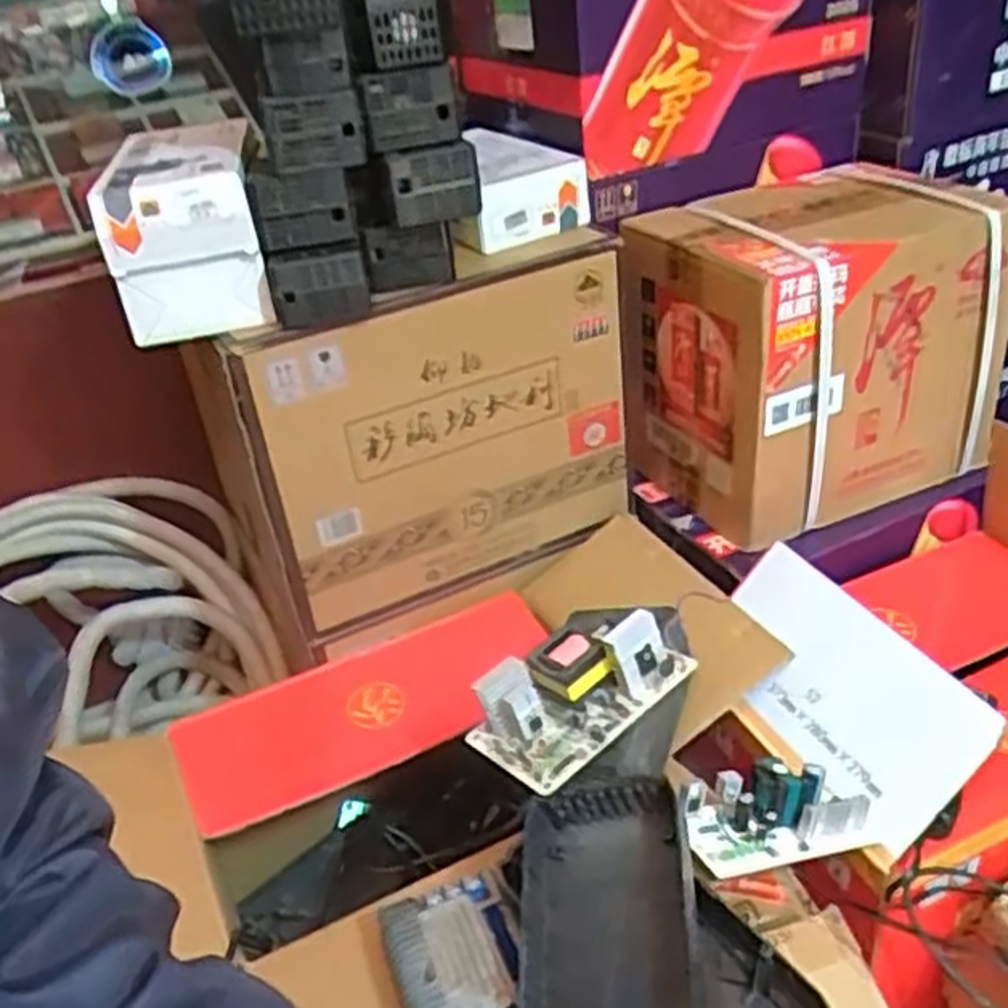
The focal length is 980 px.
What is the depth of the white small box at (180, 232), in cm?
81.8
